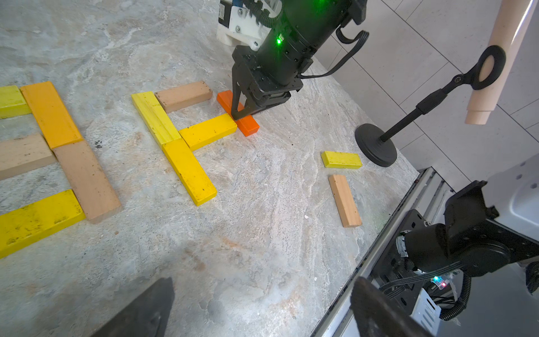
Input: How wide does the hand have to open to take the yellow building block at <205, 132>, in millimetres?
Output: ~33 millimetres
